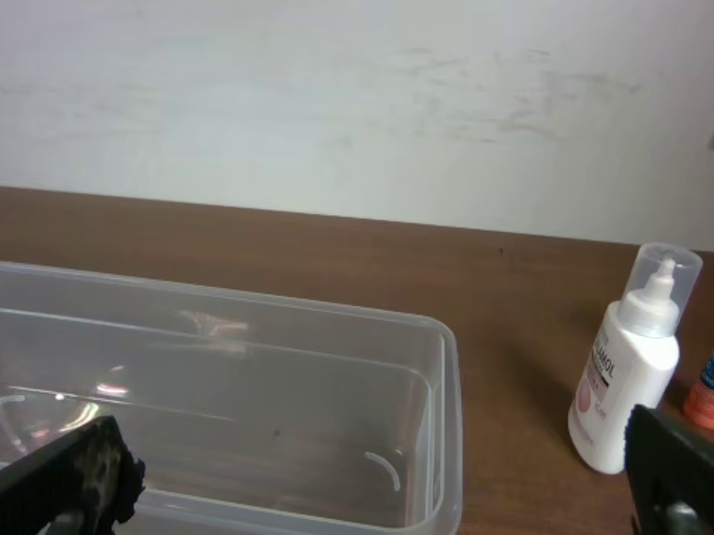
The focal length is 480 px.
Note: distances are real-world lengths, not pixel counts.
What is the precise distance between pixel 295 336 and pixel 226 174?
411 millimetres

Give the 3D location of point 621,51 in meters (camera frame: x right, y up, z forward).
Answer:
(0.278, 0.228, 0.504)

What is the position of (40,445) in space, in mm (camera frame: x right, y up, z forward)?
(-197, -111, 299)

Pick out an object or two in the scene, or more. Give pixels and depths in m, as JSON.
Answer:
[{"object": "bin", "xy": [182, 401], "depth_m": 0.321}]

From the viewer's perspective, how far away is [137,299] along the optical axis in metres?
0.285

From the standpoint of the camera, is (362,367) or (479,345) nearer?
(362,367)

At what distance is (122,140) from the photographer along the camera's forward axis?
2.058ft

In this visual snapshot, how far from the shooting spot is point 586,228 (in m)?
0.602

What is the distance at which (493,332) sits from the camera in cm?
42.8

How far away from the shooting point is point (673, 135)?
1.761ft

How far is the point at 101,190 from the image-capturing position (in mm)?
668

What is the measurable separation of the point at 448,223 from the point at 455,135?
0.113 metres

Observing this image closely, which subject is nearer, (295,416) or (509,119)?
(295,416)

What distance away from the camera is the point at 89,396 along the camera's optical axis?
332mm

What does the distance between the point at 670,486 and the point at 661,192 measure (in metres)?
0.598

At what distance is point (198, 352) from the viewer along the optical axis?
0.297 m

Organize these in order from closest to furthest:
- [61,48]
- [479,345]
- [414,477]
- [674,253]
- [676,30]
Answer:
[674,253], [414,477], [479,345], [676,30], [61,48]

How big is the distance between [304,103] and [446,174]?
193 mm
